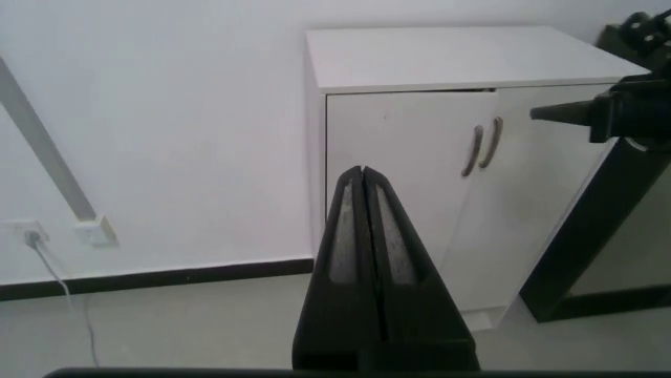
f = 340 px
The surface at (56, 309) — depth? I need it in m.
1.040 m
Can you see whether the surface at (540, 340) or the surface at (431, 225) is farther from the camera?
the surface at (540, 340)
Can you tell me whether the surface at (106, 225) or the surface at (236, 124) is closer to the camera?
the surface at (236, 124)
Looking from the camera, how much further away is the surface at (90, 327) than the surface at (488, 152)? I need it in m.
0.447 m
